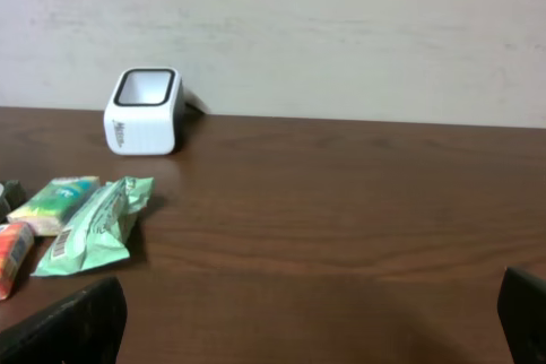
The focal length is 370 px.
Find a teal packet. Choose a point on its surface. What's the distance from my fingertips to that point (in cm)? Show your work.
Where the fingertips would meet: at (304, 308), depth ~ 9.5 cm
Teal packet: at (88, 244), depth ~ 29.8 cm
Ahead = object depth - fingertip depth = 29.8 - 9.5 = 20.3 cm
Right of the fingertips ~ -17.7 cm
Down from the fingertips ~ 2.3 cm
Straight-line distance = sqrt(ahead**2 + right**2 + down**2) = sqrt(20.3**2 + (-17.7)**2 + 2.3**2) = 27.0 cm
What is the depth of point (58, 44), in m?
0.572
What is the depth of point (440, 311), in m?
0.289
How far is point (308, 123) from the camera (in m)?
0.593
